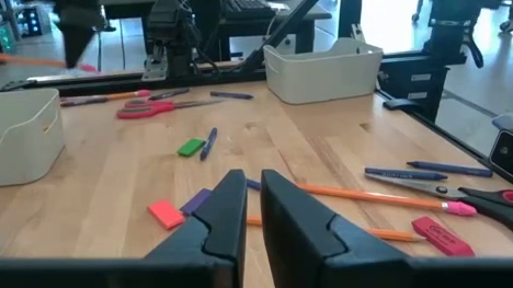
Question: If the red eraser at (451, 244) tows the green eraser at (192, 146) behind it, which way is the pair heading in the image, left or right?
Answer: Right.

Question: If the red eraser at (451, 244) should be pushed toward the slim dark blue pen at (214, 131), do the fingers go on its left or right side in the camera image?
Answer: Right.

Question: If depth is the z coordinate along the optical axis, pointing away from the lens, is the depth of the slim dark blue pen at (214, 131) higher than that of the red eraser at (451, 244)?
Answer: Yes.

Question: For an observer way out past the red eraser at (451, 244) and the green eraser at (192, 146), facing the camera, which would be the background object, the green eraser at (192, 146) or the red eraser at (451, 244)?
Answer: The red eraser.

